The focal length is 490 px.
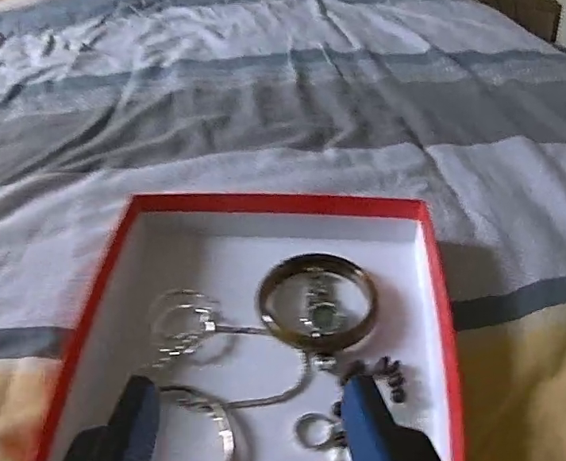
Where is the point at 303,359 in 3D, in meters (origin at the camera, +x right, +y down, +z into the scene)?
(0.013, 0.075, 0.279)

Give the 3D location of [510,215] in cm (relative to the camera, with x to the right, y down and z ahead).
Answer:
(18.4, -1.4, 36.3)

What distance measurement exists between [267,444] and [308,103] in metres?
0.368

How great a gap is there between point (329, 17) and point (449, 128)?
16.68 inches

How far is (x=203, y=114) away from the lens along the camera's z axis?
1.655 ft

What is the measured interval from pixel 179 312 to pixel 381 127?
0.277 m

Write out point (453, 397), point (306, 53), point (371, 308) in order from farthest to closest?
point (306, 53)
point (371, 308)
point (453, 397)

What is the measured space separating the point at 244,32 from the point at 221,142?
358mm

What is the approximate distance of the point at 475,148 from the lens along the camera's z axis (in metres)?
0.439

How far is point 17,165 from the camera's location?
44.5 centimetres

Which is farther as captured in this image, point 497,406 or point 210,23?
point 210,23

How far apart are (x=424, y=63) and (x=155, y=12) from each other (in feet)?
1.791

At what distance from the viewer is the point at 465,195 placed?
1.265 ft

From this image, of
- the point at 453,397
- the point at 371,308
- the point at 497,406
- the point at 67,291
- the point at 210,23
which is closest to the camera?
the point at 453,397

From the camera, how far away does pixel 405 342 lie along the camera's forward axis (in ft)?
0.930

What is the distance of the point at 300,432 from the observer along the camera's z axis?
0.245m

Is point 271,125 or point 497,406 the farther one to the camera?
point 271,125

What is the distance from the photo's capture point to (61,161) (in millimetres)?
446

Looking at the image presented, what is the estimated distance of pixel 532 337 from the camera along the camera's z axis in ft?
0.907

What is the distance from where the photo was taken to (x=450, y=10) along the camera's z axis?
84.0cm

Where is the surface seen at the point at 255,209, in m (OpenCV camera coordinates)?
(-0.019, -0.015, 0.338)

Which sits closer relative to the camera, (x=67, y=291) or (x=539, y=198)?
(x=67, y=291)

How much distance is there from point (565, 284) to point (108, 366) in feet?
1.020
